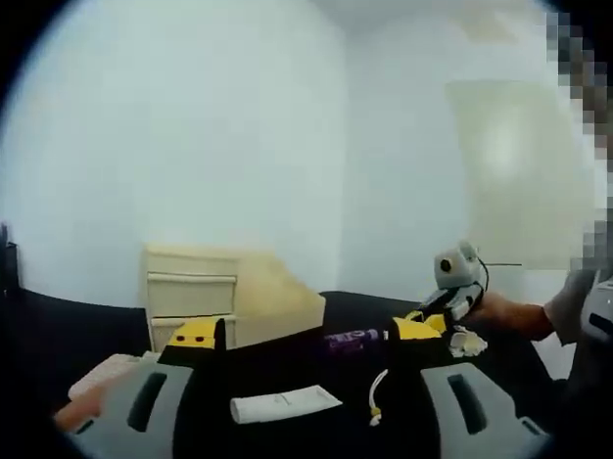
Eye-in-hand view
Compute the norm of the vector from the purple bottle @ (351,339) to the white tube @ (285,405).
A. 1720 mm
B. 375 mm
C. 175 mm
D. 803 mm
C
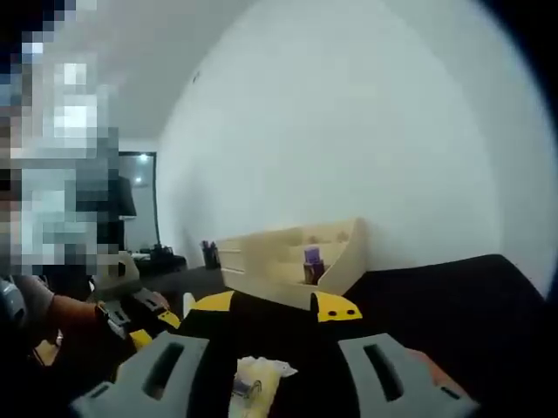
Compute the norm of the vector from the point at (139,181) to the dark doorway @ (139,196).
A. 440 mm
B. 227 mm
B
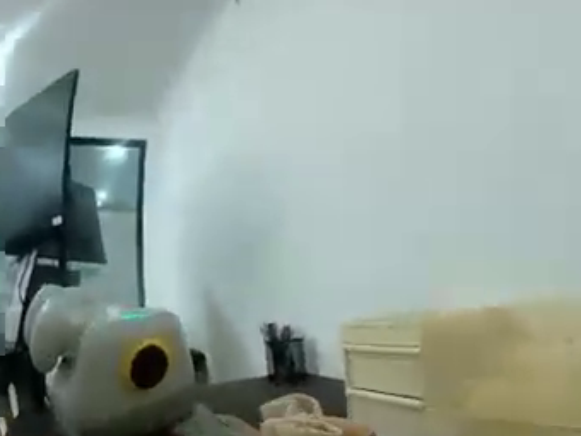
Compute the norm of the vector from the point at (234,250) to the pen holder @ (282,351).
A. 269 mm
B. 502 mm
B
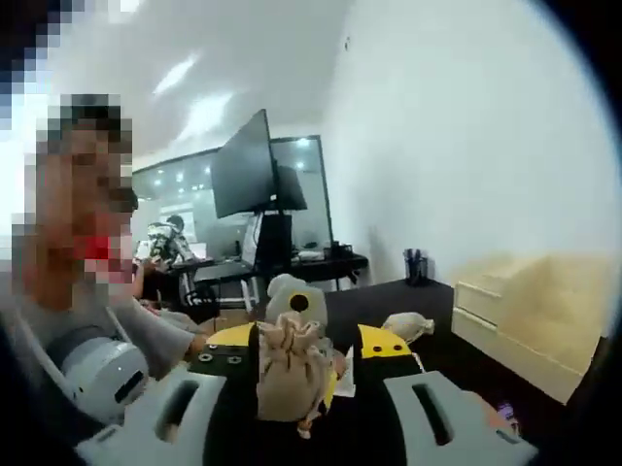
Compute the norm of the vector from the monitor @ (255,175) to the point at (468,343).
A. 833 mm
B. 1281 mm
A
